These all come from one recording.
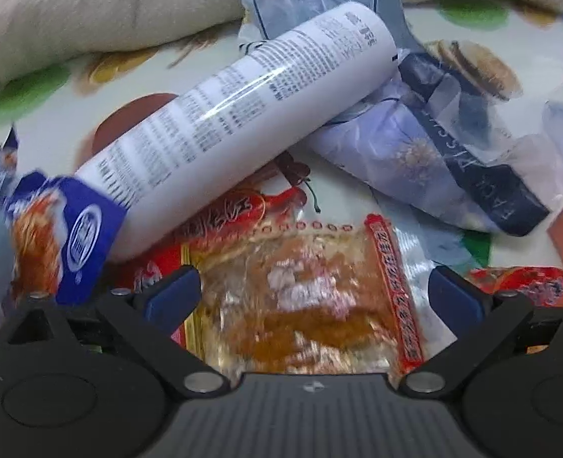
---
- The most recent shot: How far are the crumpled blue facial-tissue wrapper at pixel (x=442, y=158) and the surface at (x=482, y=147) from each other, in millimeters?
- 26 mm
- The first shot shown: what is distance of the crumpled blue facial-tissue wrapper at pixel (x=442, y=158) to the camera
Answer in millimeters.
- 179 mm
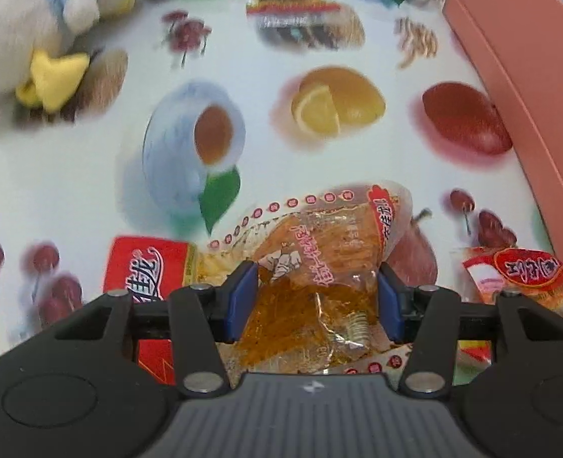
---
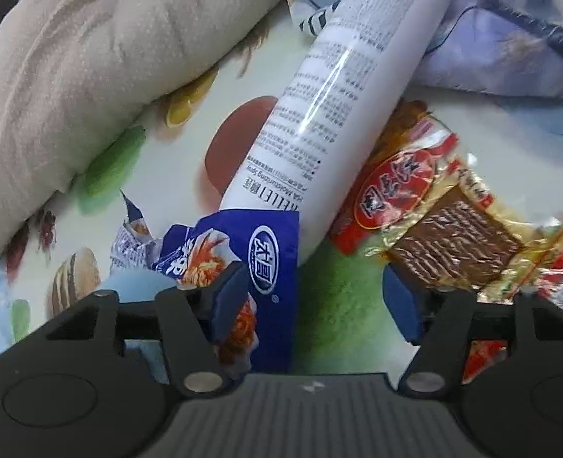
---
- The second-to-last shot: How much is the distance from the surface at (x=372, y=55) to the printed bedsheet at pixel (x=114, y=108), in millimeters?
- 219 mm
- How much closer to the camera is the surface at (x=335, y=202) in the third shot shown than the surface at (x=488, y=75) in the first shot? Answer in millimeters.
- 94 mm
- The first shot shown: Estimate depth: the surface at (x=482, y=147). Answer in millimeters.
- 178 mm
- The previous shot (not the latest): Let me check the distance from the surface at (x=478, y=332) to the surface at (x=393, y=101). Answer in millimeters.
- 226 mm
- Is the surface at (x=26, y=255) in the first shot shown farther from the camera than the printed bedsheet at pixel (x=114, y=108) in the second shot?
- no
